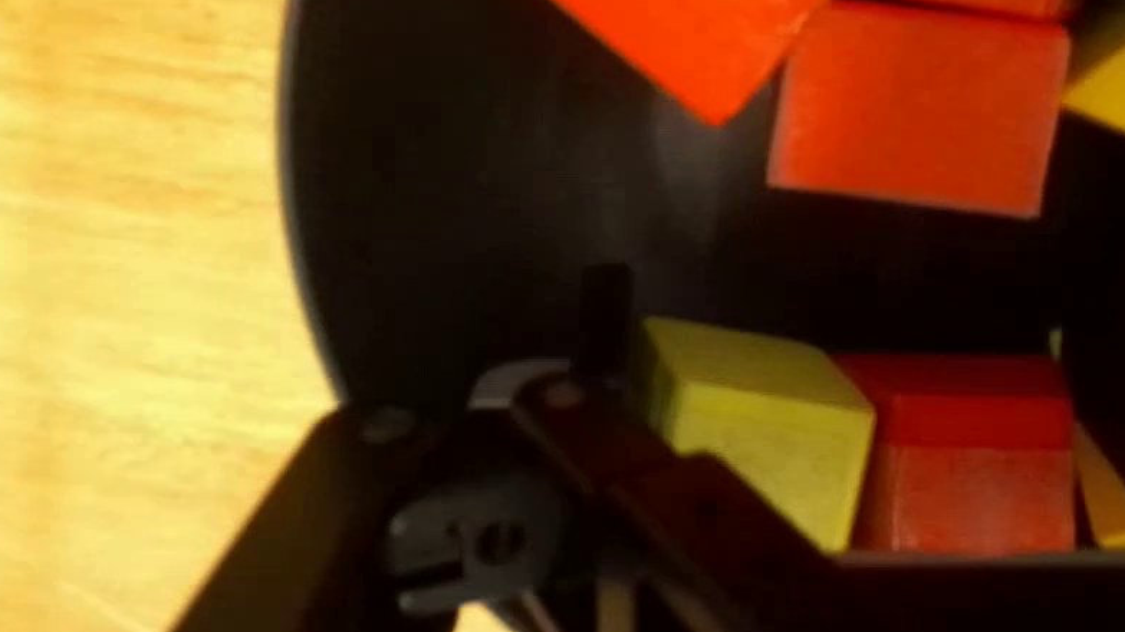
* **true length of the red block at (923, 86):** 3.5 cm
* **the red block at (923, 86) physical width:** 2.5 cm
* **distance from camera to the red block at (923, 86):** 13.4 cm
